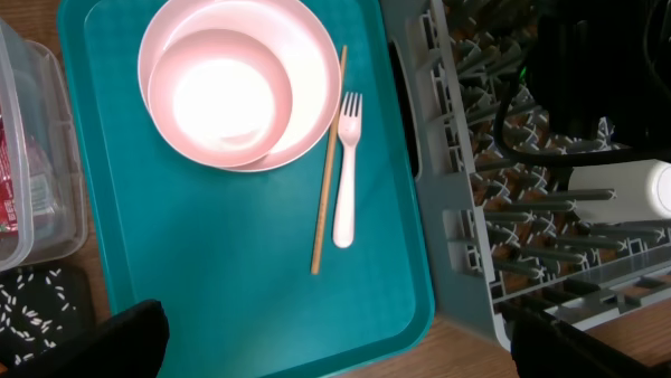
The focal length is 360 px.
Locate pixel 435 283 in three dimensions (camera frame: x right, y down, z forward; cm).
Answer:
(10.8, 10.2, 39.1)

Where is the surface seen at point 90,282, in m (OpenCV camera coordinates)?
(-0.220, 0.084, 0.325)

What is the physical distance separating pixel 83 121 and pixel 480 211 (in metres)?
0.352

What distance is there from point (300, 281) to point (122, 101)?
0.785 feet

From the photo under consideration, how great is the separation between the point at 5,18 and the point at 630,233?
0.662 metres

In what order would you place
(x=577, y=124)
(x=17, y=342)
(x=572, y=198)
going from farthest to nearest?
(x=572, y=198) → (x=17, y=342) → (x=577, y=124)

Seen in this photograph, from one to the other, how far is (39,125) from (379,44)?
0.322 metres

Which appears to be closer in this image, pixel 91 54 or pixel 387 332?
pixel 91 54

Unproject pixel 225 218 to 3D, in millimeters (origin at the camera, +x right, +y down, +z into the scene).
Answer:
(-106, 29, 353)

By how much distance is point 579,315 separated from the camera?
1.123 feet

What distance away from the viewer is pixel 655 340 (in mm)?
480

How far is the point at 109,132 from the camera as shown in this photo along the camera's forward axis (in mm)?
333

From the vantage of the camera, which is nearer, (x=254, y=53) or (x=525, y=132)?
(x=254, y=53)

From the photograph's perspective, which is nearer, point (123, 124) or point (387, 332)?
point (123, 124)

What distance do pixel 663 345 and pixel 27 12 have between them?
0.826 m

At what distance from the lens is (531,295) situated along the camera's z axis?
0.416 m

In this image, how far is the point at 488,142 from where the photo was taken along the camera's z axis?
0.400m

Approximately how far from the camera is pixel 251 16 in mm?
360

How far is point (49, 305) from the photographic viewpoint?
0.314 m

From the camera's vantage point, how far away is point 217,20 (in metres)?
0.355

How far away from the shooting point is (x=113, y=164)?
1.091ft

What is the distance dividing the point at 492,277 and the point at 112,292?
32.9cm

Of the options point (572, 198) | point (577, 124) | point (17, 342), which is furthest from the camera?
point (572, 198)
